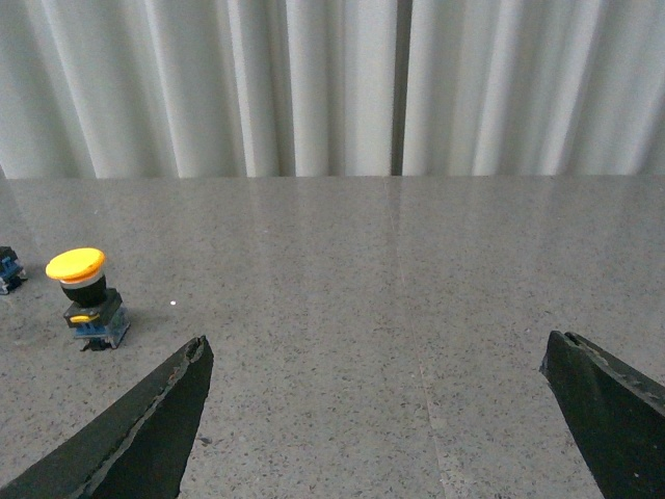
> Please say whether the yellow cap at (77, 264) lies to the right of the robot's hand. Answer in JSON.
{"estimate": false}
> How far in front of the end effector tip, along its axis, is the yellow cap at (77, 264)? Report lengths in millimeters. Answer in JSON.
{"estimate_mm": 181}
